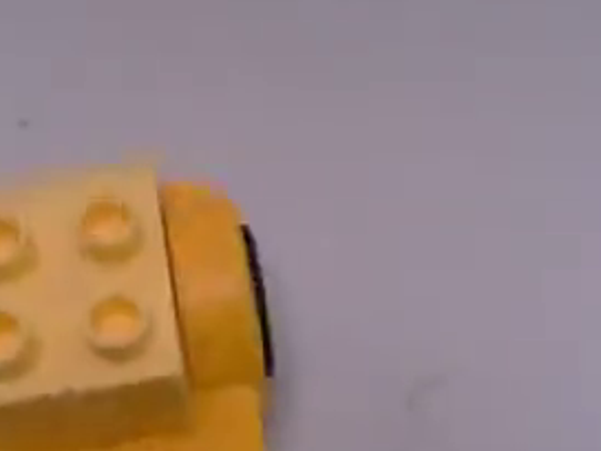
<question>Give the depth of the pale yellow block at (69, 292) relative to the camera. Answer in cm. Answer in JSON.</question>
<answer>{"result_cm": 12.0}</answer>
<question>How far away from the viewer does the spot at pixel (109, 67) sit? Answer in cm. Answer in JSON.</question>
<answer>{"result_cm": 19.8}</answer>
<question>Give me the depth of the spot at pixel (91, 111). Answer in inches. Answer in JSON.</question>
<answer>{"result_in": 7.5}</answer>
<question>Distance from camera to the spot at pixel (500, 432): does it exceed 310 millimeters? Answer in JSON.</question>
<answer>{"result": false}</answer>
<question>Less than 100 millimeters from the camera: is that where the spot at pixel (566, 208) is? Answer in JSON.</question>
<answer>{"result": false}</answer>
